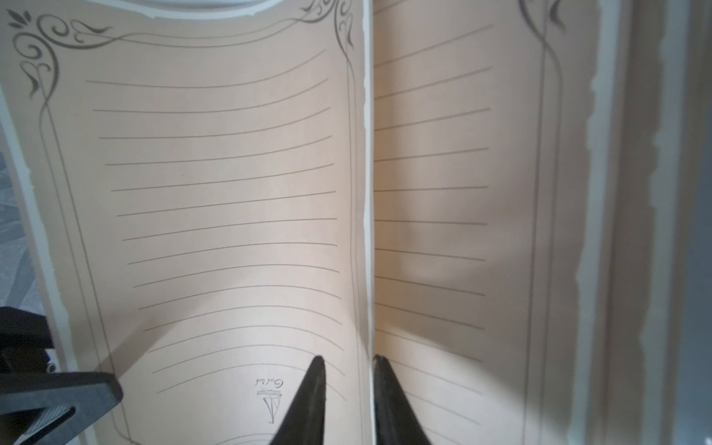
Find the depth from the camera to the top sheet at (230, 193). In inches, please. Close to 5.2 inches.
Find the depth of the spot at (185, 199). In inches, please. Close to 5.1 inches.
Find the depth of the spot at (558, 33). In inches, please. Close to 2.7 inches.
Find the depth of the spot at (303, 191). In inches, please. Close to 5.0 inches.
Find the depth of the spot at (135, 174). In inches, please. Close to 4.9 inches.
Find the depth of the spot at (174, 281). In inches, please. Close to 5.3 inches.
